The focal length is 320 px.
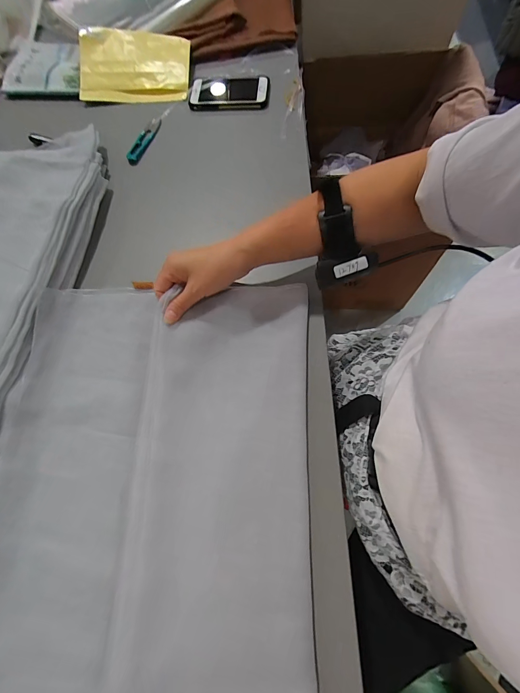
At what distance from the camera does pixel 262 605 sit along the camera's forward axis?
0.319 meters

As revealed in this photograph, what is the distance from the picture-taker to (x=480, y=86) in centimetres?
66.3

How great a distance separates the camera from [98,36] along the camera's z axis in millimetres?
559

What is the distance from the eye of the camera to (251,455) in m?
0.367

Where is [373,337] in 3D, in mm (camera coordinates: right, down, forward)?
(162, -12, 459)

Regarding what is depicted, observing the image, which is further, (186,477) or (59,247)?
(59,247)

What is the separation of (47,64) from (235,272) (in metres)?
0.610

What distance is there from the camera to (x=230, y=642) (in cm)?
30.9

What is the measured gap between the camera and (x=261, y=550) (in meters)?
0.335

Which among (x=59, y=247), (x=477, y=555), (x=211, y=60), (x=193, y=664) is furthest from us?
(x=211, y=60)

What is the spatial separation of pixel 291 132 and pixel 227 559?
0.609m

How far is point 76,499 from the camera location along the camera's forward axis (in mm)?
378

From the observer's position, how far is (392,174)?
33.2 centimetres

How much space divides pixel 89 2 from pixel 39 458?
88.8cm

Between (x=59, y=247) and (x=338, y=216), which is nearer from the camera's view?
(x=338, y=216)

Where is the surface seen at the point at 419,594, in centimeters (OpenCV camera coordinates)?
(17.6, 27.4, 35.5)

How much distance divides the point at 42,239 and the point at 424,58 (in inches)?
34.58

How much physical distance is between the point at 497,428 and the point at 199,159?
1.968ft

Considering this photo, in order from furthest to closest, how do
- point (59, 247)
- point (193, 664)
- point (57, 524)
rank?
point (59, 247), point (57, 524), point (193, 664)

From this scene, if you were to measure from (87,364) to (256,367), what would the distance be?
0.226 m

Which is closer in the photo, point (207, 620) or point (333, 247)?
point (207, 620)

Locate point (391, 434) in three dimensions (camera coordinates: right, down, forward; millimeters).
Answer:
(126, 84, 307)

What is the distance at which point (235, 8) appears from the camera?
588 millimetres
